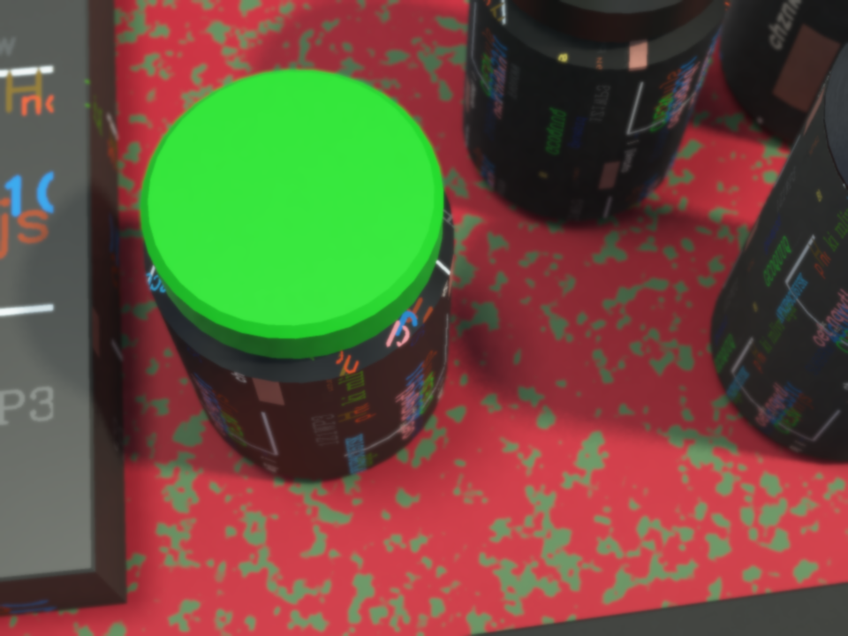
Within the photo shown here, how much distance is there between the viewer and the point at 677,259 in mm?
384

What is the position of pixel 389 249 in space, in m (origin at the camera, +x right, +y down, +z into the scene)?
(-0.007, -0.014, 0.276)

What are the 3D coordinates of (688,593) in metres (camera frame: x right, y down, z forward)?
(0.068, 0.070, 0.348)

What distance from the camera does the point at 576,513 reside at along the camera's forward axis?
0.356m

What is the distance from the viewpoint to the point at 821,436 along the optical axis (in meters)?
0.343

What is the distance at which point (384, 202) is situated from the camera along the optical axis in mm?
280

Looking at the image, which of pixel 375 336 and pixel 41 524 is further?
pixel 41 524

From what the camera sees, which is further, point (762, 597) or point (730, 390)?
point (730, 390)

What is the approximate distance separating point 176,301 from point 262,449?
67mm

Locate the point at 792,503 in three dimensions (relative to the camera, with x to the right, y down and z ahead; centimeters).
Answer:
(9.7, 4.9, 35.7)

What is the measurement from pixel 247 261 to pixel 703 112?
18.1cm

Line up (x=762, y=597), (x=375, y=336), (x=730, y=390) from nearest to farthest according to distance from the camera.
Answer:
(x=375, y=336) → (x=762, y=597) → (x=730, y=390)

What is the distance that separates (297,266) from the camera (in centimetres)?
27.4

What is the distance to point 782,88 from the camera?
37.7 centimetres

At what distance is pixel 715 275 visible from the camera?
0.382 meters

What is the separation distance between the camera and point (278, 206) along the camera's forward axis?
0.918ft

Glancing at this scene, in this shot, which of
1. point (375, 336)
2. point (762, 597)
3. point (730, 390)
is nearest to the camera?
point (375, 336)

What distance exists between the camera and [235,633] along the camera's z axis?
34.3cm

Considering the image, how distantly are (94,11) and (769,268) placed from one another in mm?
199

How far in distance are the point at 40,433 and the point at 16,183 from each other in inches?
2.70

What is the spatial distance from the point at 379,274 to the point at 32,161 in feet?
0.409

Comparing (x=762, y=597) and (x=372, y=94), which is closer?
(x=372, y=94)

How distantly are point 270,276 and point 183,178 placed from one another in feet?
0.096
